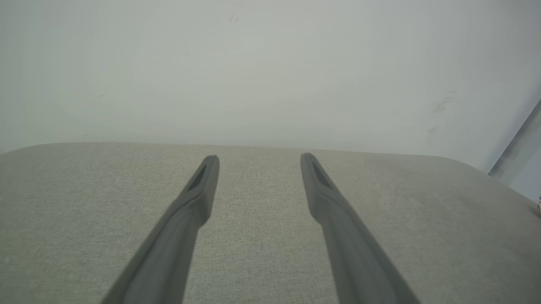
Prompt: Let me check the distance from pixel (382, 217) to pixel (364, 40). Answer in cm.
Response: The distance is about 48.0 cm.

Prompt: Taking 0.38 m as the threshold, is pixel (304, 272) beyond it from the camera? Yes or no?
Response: No.

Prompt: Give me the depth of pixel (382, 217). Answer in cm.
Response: It's 29.3 cm away.

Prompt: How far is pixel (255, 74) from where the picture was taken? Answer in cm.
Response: It's roughly 54.8 cm from the lens.

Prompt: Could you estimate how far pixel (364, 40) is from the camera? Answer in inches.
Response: Roughly 22.0 in from the viewpoint.

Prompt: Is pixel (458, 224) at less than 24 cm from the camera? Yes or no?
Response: No.

